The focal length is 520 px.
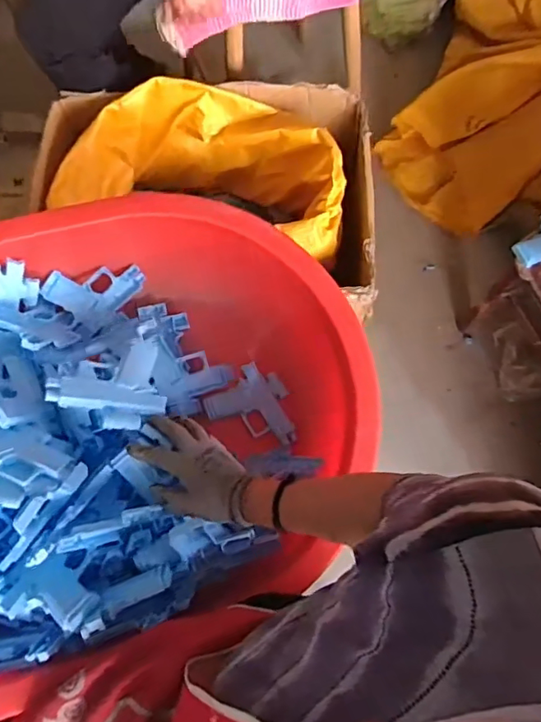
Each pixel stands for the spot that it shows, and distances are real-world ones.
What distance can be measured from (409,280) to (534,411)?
0.458 meters

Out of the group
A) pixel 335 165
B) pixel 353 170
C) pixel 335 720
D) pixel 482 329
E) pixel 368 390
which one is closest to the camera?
pixel 335 720

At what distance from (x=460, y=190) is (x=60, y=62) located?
930 mm

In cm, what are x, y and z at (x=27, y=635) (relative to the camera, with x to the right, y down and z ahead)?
(-29.1, 32.9, 63.0)

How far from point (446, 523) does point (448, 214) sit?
1223 millimetres

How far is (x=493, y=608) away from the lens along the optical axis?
0.727 feet

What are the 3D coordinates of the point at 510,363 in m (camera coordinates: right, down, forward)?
(0.518, 0.004, 1.131)

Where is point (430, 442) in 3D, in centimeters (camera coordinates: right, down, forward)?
(35.7, 18.3, 117.2)

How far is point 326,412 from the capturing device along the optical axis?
753 millimetres

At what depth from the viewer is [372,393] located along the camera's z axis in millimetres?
671

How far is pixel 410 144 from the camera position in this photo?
130.2 cm

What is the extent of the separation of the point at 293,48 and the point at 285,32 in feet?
0.166

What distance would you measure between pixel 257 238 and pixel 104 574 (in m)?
0.480

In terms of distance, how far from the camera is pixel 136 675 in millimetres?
535

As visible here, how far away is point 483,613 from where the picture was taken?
22.4cm

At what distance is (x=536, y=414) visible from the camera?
1.092 metres

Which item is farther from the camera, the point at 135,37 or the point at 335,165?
the point at 135,37

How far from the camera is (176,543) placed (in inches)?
24.06

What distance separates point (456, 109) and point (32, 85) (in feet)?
3.551

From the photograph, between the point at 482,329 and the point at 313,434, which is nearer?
the point at 313,434

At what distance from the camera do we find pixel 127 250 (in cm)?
82.1

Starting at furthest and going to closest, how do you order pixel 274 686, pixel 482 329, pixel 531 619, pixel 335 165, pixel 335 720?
pixel 482 329 → pixel 335 165 → pixel 274 686 → pixel 335 720 → pixel 531 619

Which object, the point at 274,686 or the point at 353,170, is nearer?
the point at 274,686
